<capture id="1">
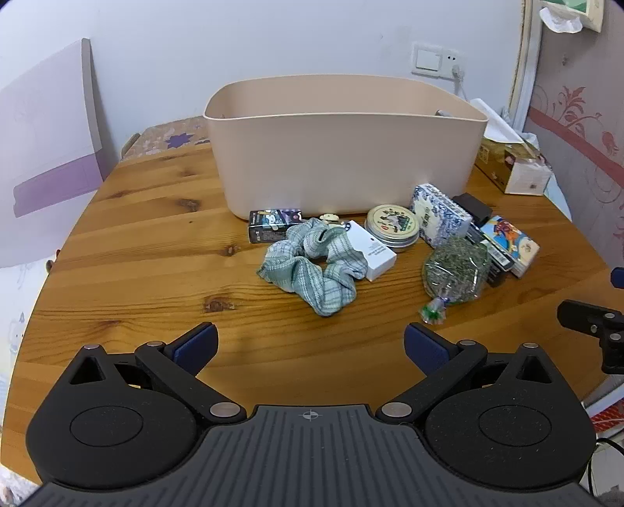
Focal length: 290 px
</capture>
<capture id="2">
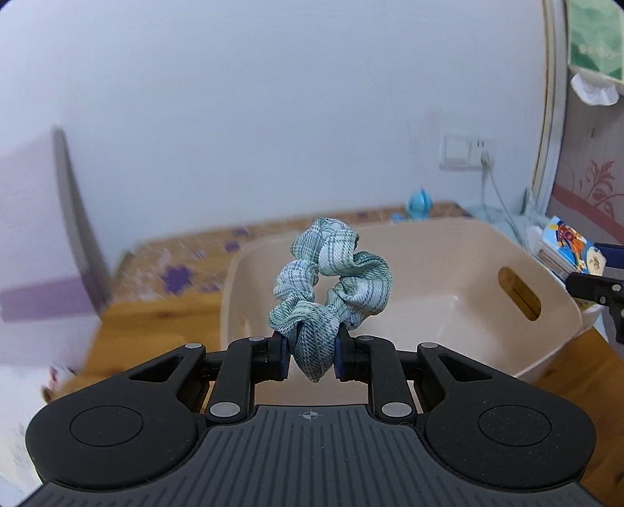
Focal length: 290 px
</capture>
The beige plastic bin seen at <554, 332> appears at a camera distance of 7.8 inches.
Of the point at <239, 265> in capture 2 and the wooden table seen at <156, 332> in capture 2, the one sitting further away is the wooden table seen at <156, 332> in capture 2.
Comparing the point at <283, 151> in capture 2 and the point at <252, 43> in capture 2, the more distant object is the point at <283, 151> in capture 2.
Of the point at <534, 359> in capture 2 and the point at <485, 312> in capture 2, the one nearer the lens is the point at <534, 359> in capture 2.
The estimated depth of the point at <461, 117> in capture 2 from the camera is 21.5 inches.
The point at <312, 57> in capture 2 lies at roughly 17.1 inches from the camera.
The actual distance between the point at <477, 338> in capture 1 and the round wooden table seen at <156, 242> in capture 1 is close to 12.8 inches.
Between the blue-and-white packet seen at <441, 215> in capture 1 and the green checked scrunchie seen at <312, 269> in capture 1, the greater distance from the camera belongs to the blue-and-white packet.
